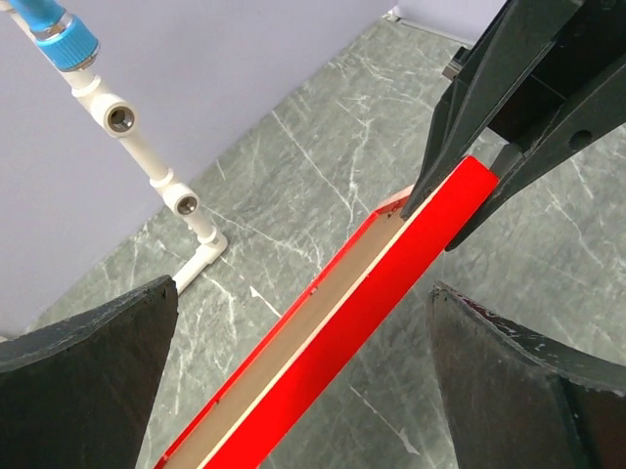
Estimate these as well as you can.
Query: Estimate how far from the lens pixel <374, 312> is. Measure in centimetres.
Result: 19.7 centimetres
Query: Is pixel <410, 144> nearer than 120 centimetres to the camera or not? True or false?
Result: true
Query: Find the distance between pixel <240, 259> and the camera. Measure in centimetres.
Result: 68.4 centimetres
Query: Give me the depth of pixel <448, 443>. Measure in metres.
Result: 0.469 metres
